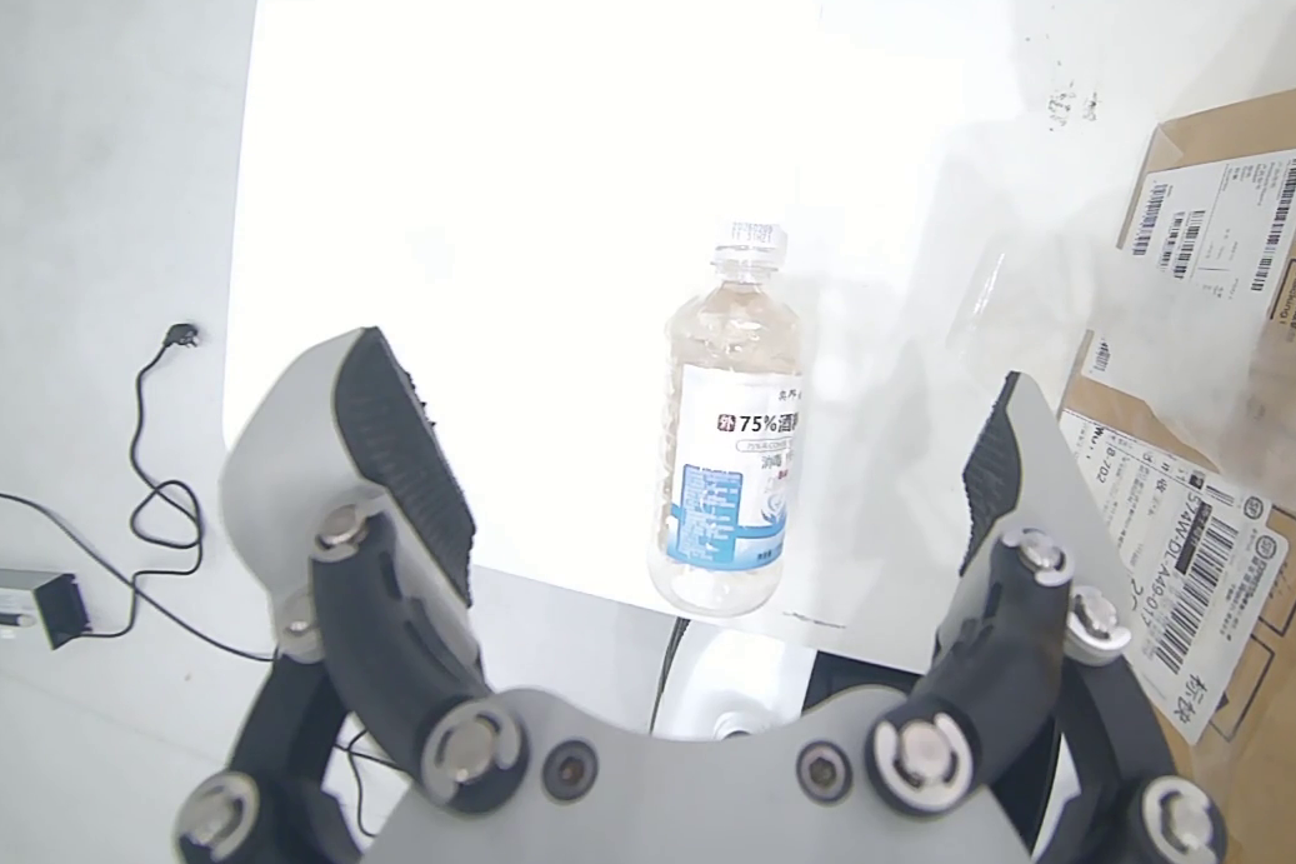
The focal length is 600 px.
If a sorter got both items wrong, which would it have put in the 'small' bin: the round metal fitting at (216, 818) or the bottle at (732, 341)?
The bottle.
Moving straight from the camera at a steady speed, which of the round metal fitting or the bottle at (732, 341) would be reached later?
The bottle.
If a gripper is opened to exactly fit the bottle at (732, 341) and then used on the round metal fitting, would the opening be too wide or too narrow?
Too wide.
To push the round metal fitting toward the bottle at (732, 341), should I put my hand on the right or left side of the round metal fitting, as seen from the camera?
Left.
Tallying items from right to left across the image, does the bottle at (732, 341) get tallied before the round metal fitting?
Yes.
Advising a photographer using on-camera flash on two matching objects: which risks being overexposed, the round metal fitting or the bottle at (732, 341)?
The round metal fitting.
